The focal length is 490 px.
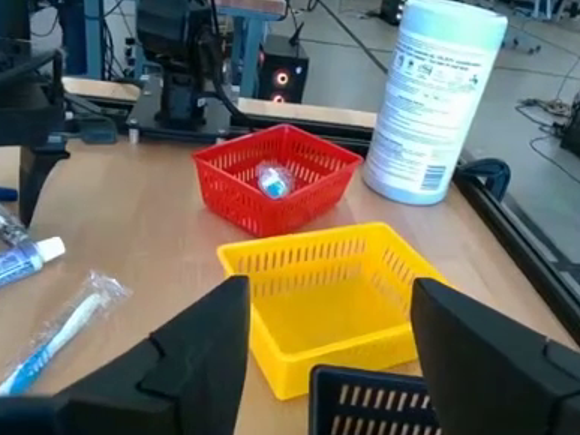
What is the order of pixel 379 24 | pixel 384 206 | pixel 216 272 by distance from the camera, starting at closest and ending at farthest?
pixel 216 272 < pixel 384 206 < pixel 379 24

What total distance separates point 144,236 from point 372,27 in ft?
15.718

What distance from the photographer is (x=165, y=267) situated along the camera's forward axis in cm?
41.4

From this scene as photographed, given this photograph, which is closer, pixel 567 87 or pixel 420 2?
pixel 420 2

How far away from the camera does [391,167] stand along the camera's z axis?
0.563 metres

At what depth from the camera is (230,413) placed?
0.284 feet

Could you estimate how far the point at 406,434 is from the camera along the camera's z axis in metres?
0.292

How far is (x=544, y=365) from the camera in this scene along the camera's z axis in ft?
0.218

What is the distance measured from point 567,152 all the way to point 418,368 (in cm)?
366.3

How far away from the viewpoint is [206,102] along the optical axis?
0.643 m

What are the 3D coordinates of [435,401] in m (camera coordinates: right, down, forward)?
(0.028, 0.035, 0.093)

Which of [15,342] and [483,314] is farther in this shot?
[15,342]

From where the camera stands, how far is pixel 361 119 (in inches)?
30.51

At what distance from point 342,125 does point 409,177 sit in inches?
8.09

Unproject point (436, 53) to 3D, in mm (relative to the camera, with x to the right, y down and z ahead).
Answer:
(148, -166, 489)

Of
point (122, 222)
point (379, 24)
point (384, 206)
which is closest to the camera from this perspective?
point (122, 222)

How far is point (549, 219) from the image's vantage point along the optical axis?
8.233 ft

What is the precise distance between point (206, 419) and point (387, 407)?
0.240 meters

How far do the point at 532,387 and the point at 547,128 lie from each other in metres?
4.308

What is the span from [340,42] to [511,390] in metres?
4.534

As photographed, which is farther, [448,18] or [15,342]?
[448,18]

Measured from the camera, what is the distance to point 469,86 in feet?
1.657

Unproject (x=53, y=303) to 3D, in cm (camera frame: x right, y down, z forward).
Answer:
(-17.5, 6.4, 35.8)
